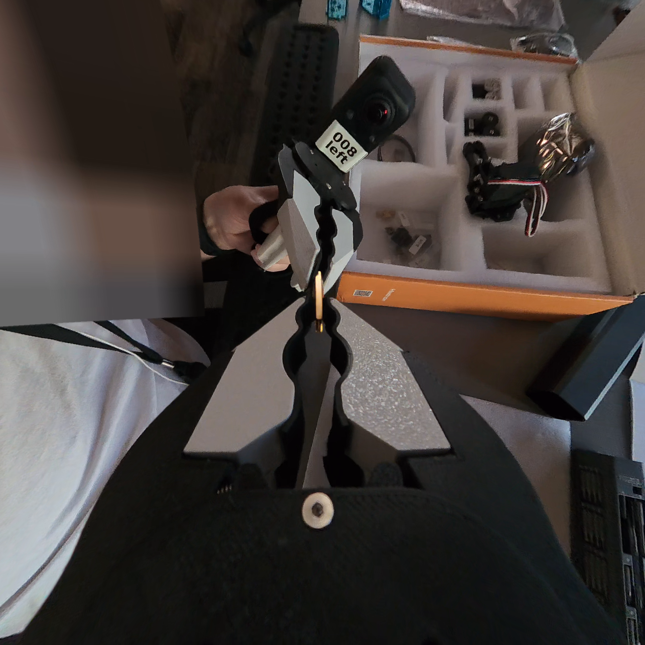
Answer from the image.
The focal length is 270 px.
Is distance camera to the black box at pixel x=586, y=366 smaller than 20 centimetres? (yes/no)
no
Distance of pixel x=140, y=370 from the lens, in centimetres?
Its depth is about 28.2 centimetres.
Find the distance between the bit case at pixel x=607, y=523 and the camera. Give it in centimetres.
It's 25.8 centimetres away.
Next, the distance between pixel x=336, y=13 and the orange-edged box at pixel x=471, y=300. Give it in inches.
Roughly 22.5 inches.
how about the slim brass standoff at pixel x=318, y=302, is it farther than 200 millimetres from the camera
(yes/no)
no
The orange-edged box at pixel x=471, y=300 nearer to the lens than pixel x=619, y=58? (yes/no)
yes
